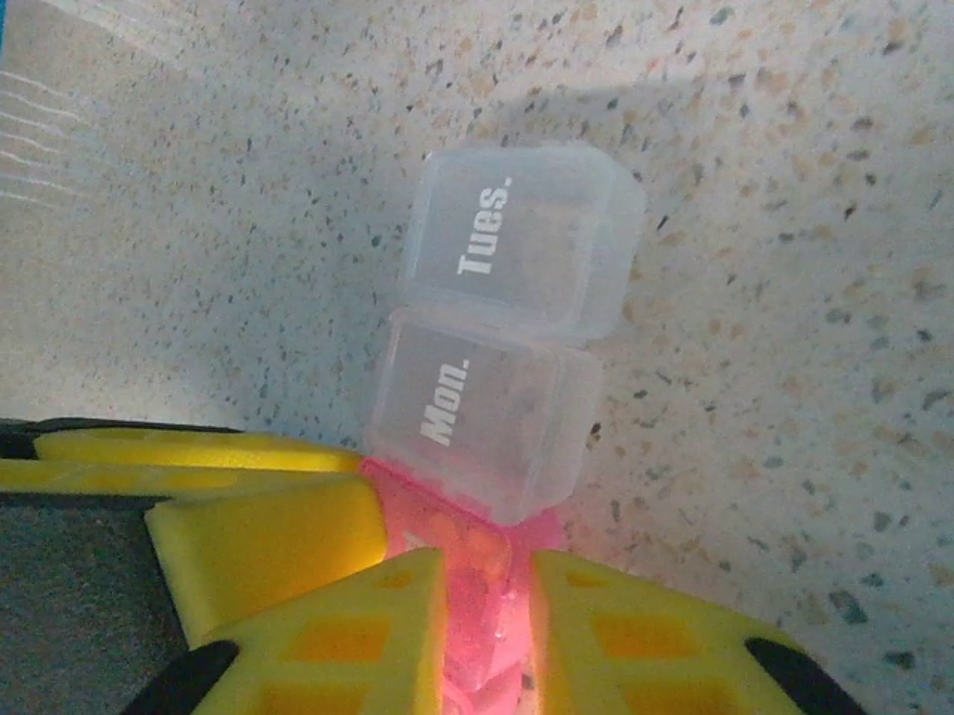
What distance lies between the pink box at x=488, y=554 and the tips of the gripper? 6 millimetres
